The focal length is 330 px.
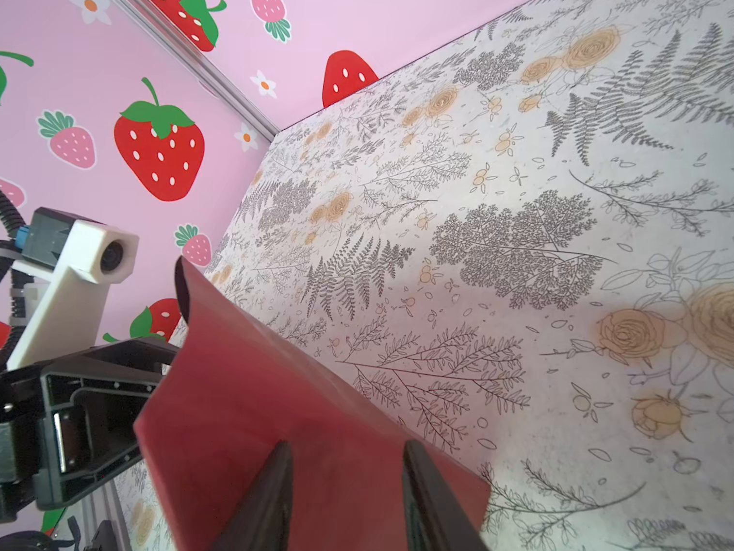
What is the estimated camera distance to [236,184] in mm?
774

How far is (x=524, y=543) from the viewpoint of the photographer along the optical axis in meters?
0.173

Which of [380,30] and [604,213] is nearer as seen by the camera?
[604,213]

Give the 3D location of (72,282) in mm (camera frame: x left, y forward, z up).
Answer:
(172, 180, -4)

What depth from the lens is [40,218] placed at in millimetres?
177

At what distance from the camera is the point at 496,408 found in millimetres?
210

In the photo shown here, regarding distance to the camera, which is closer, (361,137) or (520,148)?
(520,148)

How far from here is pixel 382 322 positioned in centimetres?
30.1

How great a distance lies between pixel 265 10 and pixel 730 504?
72.5 centimetres

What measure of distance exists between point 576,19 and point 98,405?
47.0cm

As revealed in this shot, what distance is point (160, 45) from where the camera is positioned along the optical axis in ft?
2.126

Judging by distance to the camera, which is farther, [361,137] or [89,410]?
[361,137]

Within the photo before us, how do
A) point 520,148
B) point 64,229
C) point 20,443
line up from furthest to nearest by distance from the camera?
point 520,148 → point 64,229 → point 20,443

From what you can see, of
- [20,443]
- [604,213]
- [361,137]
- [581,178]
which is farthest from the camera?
[361,137]

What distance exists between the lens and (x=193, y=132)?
700mm

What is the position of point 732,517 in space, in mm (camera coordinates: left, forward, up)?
(-145, 140, -91)

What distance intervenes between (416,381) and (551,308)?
0.343ft

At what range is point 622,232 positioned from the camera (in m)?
0.211

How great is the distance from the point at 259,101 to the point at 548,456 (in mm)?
812

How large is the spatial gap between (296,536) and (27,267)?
0.201 metres

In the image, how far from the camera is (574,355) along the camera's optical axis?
0.197 m

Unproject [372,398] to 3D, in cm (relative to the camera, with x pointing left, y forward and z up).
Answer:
(-0.4, 27.0, -9.5)

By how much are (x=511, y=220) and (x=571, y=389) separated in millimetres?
124
